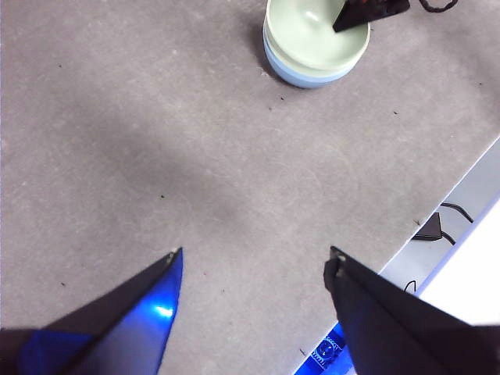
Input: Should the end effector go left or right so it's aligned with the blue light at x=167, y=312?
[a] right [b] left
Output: b
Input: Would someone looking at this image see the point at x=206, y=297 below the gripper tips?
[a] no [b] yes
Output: b
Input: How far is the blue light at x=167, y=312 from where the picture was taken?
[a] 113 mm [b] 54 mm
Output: a
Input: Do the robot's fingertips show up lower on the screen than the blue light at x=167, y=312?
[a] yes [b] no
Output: b
